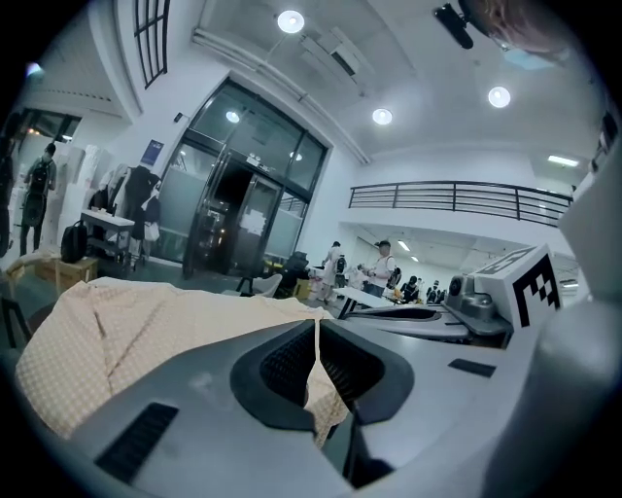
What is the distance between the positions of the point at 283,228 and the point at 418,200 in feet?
11.397

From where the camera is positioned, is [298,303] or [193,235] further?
[193,235]

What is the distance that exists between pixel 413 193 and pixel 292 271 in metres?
3.493

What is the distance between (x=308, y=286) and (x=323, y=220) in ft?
6.242

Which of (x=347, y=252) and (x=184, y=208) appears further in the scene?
(x=347, y=252)

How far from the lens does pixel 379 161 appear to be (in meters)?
4.085

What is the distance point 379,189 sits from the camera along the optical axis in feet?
12.767

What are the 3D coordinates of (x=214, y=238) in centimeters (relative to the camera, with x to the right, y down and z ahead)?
(-209.4, -20.9, 273.8)

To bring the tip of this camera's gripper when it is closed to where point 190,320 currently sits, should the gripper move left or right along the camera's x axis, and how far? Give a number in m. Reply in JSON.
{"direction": "left", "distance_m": 0.454}

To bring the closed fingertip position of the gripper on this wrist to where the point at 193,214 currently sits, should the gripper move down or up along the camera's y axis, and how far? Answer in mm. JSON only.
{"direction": "up", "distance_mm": 733}

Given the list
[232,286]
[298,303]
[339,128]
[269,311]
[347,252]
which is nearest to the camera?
[269,311]

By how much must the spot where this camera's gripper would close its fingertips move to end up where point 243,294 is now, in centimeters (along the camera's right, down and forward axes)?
(-58.0, 31.6, 98.5)

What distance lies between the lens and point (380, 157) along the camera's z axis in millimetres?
4087

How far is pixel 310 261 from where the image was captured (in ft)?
13.239

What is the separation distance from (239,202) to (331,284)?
279.1cm

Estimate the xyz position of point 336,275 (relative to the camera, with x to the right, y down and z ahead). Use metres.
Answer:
(0.508, 0.608, 3.243)

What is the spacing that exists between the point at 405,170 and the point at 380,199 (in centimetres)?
111.1

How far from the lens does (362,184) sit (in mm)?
4369

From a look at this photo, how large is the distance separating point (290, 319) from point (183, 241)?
119.82 inches

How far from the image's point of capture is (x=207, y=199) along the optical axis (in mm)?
2114

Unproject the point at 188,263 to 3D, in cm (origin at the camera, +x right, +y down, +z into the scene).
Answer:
(-214.3, 24.5, 204.5)

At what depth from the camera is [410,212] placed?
10.194ft

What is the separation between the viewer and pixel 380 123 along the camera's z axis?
113.88 inches

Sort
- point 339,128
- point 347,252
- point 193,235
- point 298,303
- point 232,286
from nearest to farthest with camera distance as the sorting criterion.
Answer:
point 298,303, point 193,235, point 232,286, point 339,128, point 347,252

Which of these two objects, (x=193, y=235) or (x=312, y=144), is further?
(x=312, y=144)

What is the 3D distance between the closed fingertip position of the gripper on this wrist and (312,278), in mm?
3437

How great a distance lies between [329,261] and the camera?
3.384m
